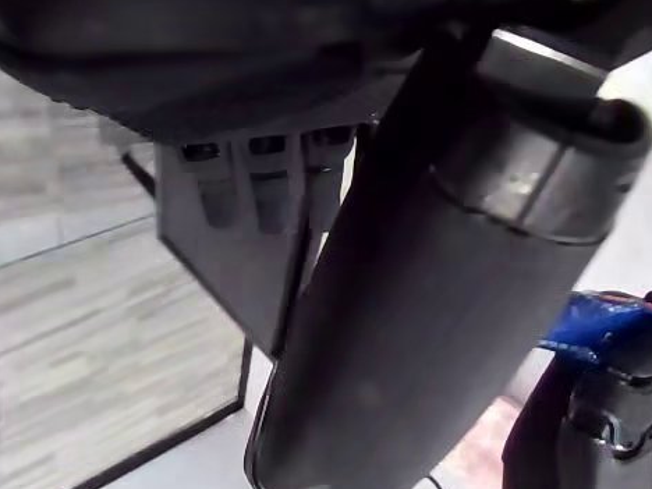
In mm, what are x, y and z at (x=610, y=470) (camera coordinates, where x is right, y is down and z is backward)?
(153, 122, -230)

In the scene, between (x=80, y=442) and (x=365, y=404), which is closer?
(x=365, y=404)

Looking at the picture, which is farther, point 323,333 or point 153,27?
point 323,333

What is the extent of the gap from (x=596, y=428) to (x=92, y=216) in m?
0.98

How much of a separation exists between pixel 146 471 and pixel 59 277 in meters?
0.98

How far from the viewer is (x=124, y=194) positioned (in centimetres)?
95.4

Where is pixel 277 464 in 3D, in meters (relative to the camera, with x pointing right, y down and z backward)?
(-0.010, 0.044, -0.084)

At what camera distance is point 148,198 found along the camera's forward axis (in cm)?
100.5

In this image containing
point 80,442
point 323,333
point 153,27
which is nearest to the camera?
point 153,27

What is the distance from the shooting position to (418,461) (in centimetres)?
8.3

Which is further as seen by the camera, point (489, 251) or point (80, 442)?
point (80, 442)

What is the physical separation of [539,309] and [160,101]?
0.213 ft

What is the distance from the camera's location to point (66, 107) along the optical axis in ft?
2.55

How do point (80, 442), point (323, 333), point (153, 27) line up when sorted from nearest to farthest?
point (153, 27) < point (323, 333) < point (80, 442)

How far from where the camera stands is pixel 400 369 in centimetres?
6.7

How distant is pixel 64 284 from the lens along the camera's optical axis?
0.97 meters

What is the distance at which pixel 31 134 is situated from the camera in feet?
2.50

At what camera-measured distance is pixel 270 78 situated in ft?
0.20

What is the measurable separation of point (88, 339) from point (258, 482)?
120.5 cm

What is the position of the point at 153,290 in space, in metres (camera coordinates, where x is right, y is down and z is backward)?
(-0.487, 0.131, -1.170)

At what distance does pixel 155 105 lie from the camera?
6.5 centimetres

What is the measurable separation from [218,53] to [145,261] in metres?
1.14

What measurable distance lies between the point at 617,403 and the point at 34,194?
0.96 meters
